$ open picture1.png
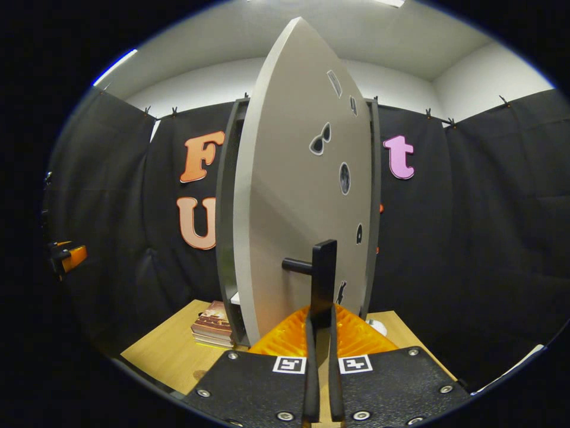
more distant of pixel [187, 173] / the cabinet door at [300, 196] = pixel [187, 173]
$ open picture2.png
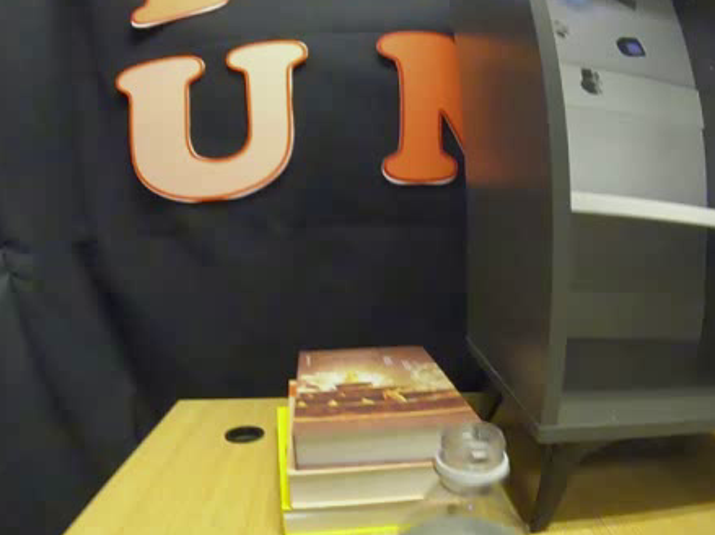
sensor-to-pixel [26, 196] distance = 31.7 inches
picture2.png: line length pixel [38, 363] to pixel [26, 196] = 13.8 inches
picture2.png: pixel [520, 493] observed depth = 19.0 inches
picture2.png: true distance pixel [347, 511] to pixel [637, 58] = 31.3 inches
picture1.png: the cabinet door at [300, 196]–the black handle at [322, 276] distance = 3.0 inches
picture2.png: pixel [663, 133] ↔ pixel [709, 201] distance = 5.2 inches
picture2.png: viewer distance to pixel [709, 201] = 26.2 inches
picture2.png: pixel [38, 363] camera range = 31.7 inches
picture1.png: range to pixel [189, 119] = 34.7 inches
